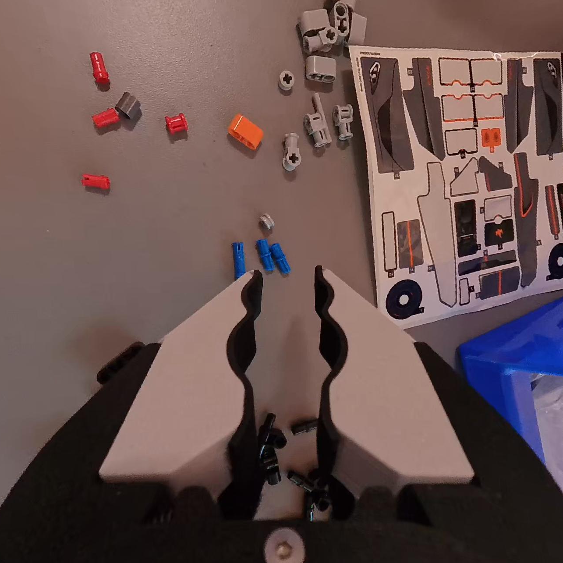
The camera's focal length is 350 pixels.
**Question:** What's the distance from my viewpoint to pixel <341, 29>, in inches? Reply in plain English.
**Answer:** The depth of pixel <341, 29> is 7.3 in.

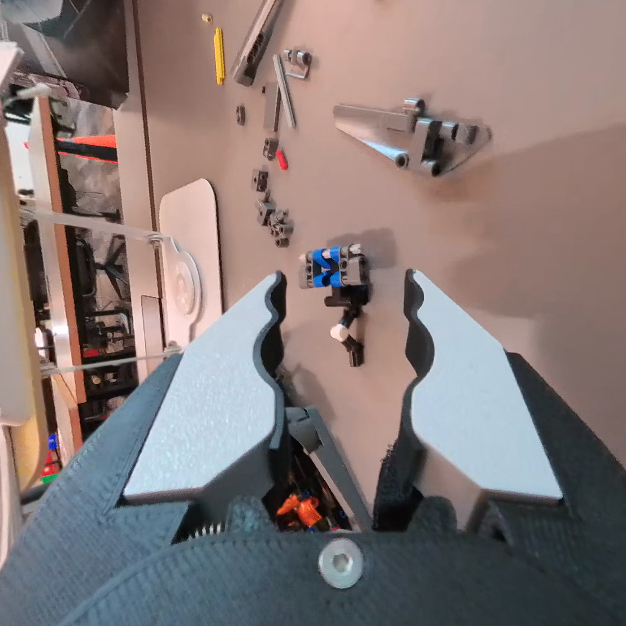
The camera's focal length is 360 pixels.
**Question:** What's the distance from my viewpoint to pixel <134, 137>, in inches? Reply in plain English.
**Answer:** The depth of pixel <134, 137> is 21.8 in.

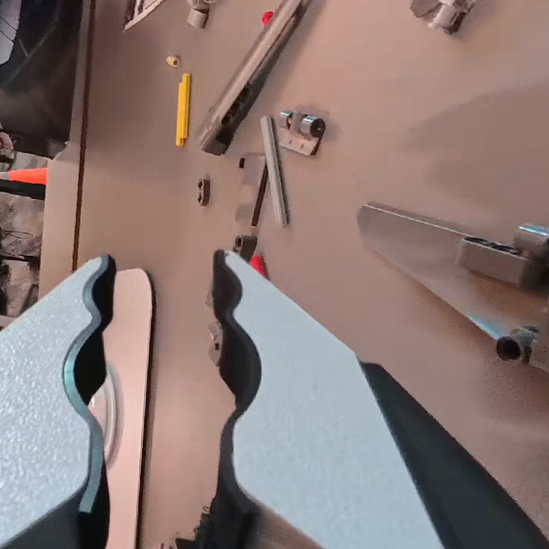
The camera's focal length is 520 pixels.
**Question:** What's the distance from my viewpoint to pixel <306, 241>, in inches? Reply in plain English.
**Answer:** The depth of pixel <306, 241> is 8.8 in.

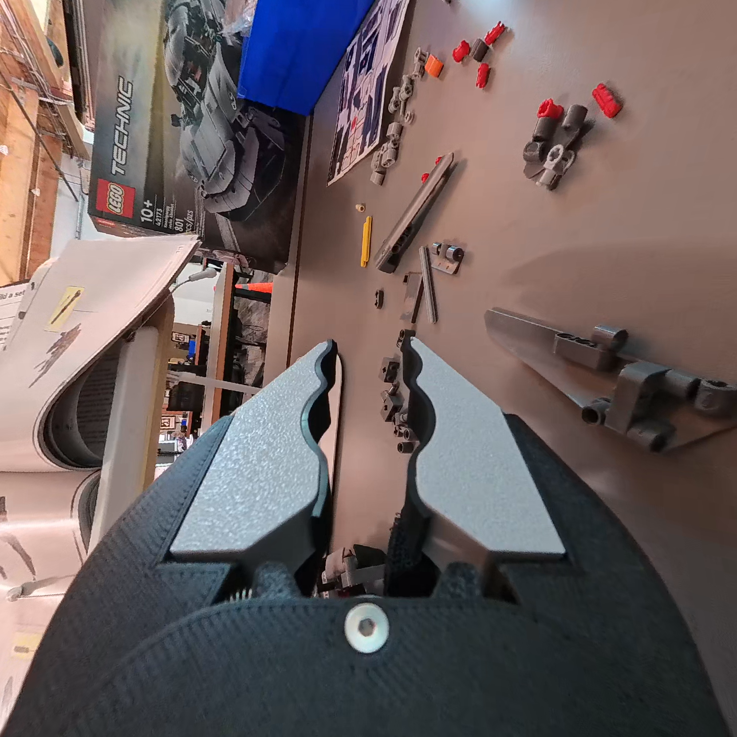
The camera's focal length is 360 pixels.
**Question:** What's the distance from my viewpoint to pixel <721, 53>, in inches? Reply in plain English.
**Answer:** The depth of pixel <721, 53> is 4.4 in.

